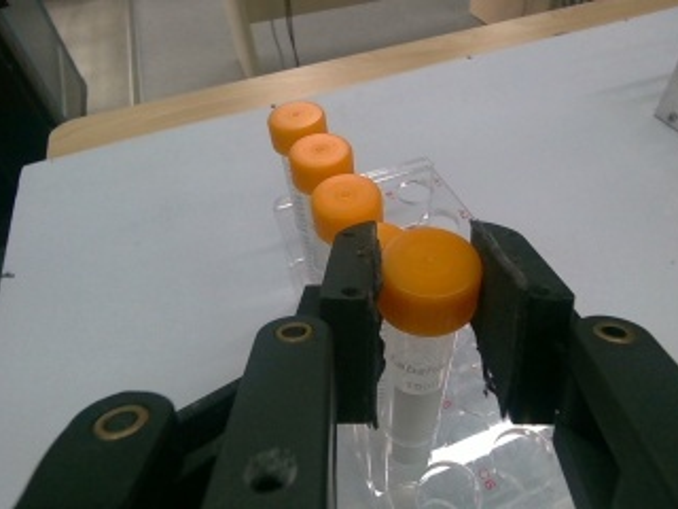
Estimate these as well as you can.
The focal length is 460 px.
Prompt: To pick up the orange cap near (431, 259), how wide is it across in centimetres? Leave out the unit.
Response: 2.0

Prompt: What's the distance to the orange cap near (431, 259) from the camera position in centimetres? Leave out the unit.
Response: 9.8

